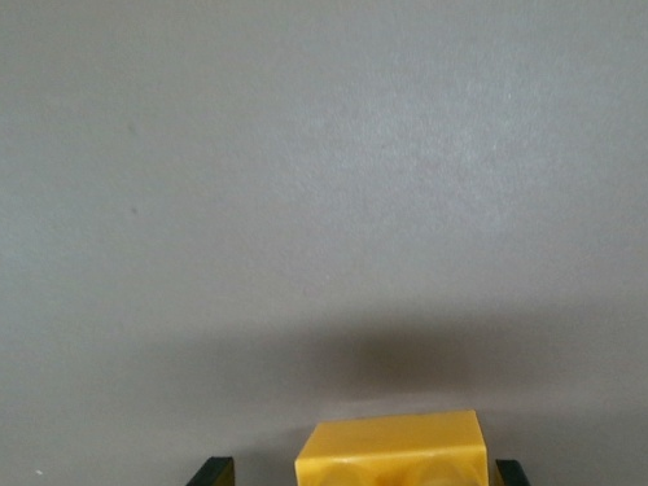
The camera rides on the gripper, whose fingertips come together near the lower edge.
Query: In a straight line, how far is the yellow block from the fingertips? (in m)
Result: 0.012 metres in a straight line.
